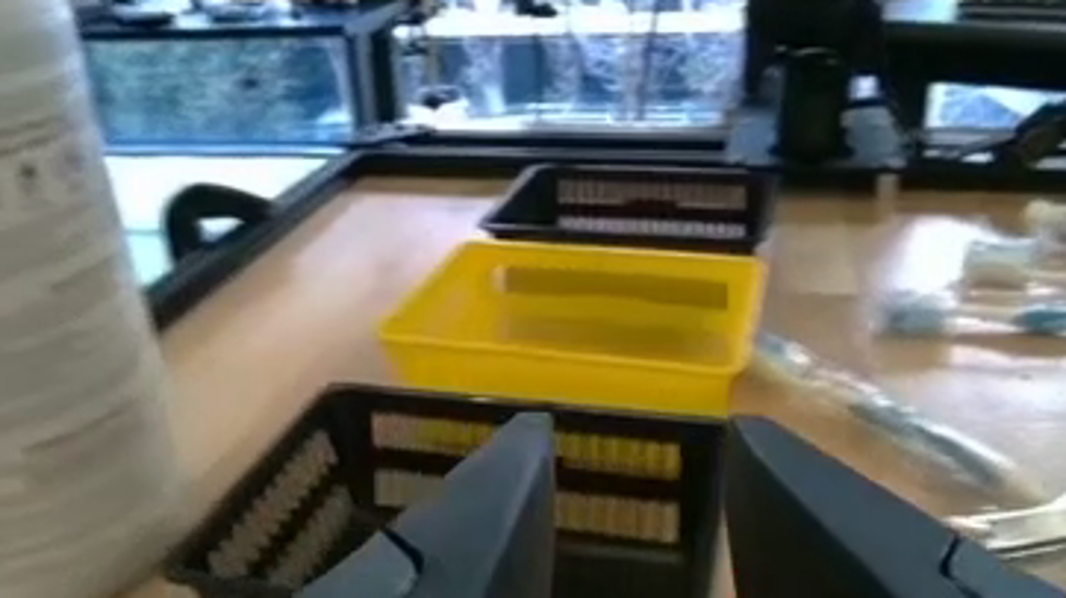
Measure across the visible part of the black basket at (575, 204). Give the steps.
Actual size ≈ 16.0 cm
Edge pixels: (499, 206), (770, 211)
Size in pixels = √((770 − 499)² + (211 − 206)²) = 271 px
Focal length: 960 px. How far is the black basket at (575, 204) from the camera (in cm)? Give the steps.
Depth = focal length × actual size / size in pixels = 960 × 16.0 / 271 = 56.7 cm
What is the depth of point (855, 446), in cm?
40.5
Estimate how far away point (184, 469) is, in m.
0.374
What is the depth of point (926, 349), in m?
0.479
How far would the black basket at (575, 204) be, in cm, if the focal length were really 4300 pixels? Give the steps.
Depth = focal length × actual size / size in pixels = 4300 × 16.0 / 271 = 253.9 cm
